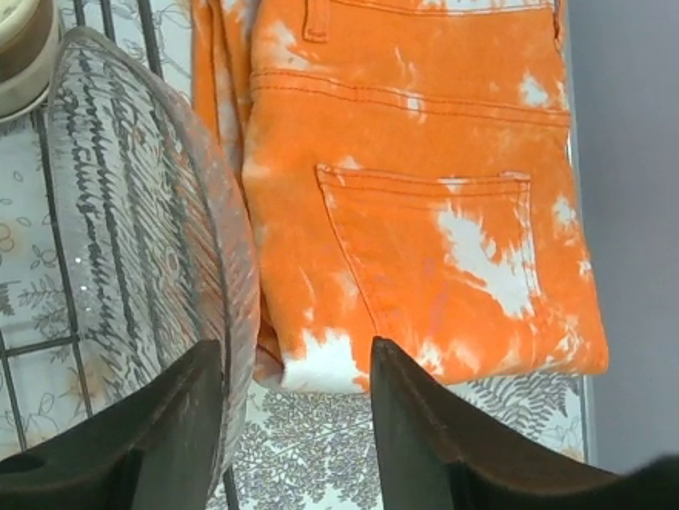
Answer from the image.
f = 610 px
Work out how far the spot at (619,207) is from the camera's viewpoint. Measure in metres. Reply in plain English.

Its depth is about 0.462 metres.

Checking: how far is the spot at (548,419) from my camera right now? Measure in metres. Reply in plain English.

0.449 metres, roughly.

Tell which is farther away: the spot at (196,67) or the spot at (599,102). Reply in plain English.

The spot at (599,102) is more distant.

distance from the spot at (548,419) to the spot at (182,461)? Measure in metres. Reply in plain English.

I'd say 0.399 metres.

